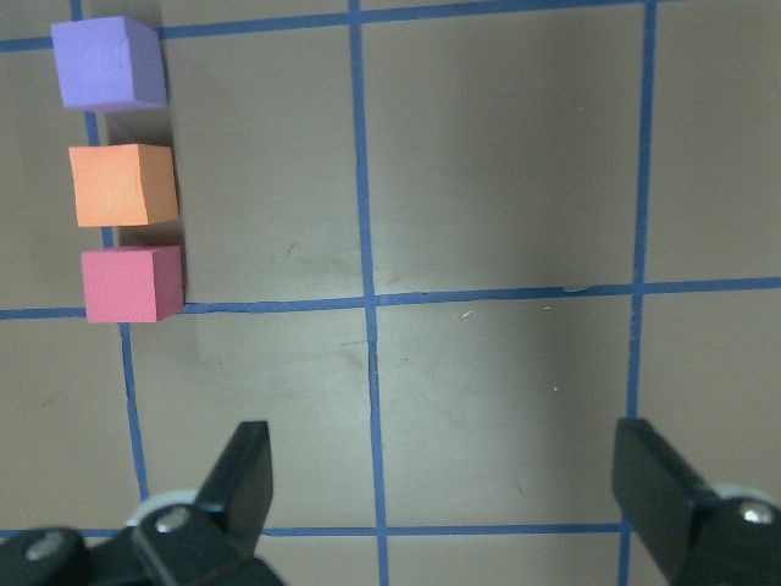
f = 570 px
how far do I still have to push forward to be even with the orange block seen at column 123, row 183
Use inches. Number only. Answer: 12.2
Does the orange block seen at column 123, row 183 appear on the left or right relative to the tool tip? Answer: left
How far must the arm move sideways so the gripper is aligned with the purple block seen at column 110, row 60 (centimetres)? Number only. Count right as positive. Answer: -23.9
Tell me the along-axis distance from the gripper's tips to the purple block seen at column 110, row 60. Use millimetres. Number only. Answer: 306
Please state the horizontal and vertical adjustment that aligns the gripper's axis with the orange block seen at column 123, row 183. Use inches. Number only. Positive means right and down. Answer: [-9.4, -2.4]
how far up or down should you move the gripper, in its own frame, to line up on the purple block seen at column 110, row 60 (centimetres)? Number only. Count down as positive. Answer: -15.3
